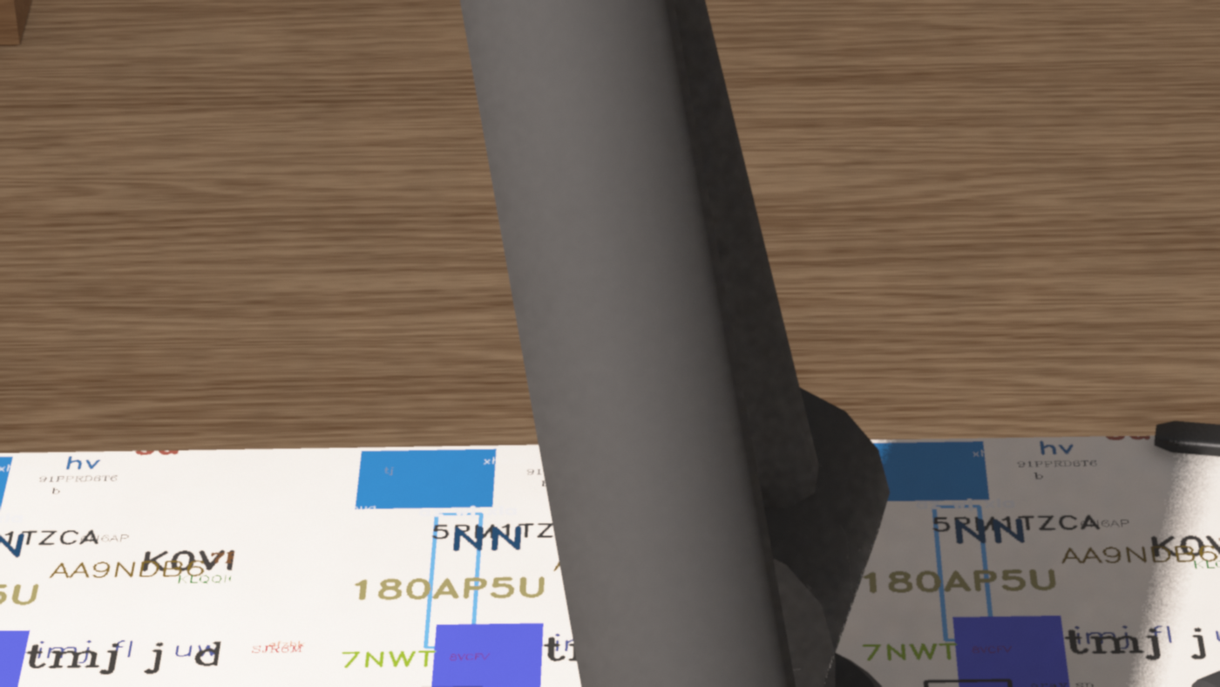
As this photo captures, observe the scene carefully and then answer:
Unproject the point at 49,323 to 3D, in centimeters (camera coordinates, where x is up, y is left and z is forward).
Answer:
(1.5, 43.3, 306.1)

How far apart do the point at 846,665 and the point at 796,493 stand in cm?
10.3

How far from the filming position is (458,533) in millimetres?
1310

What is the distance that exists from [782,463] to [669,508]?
14.8 cm

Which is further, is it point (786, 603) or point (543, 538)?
point (543, 538)

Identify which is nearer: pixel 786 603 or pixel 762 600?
pixel 762 600

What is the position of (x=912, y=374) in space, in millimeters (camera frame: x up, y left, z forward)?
(-23, -227, 2971)

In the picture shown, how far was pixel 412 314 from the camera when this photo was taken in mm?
3057

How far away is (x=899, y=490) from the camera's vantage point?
1.322 meters

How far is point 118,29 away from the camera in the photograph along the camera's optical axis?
3435 millimetres

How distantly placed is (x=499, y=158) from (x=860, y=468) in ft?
0.692

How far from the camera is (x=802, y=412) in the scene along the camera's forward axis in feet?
3.641

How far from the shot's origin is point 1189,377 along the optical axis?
2.957m

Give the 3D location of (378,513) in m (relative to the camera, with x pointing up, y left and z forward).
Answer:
(-0.057, 0.077, 1.320)

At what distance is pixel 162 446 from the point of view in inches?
115.08

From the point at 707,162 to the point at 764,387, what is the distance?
0.072 m

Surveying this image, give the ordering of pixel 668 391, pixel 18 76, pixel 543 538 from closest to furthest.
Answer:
pixel 668 391 → pixel 543 538 → pixel 18 76

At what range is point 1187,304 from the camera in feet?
9.964

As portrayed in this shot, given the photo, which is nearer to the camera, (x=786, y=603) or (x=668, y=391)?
(x=668, y=391)

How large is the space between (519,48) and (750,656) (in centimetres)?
15.8

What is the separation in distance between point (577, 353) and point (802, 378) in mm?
2018

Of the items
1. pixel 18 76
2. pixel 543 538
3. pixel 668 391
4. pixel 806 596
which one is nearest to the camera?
pixel 668 391

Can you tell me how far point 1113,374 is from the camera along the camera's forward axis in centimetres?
296.4
